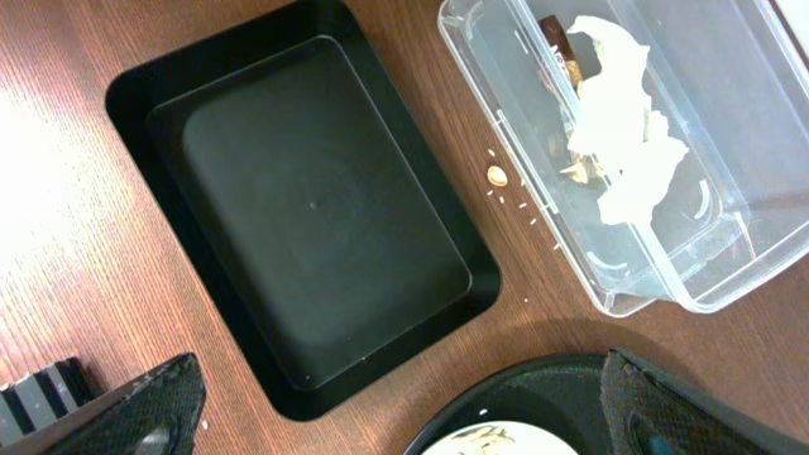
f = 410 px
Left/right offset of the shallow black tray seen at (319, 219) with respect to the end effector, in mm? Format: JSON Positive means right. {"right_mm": -69}
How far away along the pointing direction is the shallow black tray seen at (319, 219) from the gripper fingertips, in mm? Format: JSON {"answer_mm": 228}
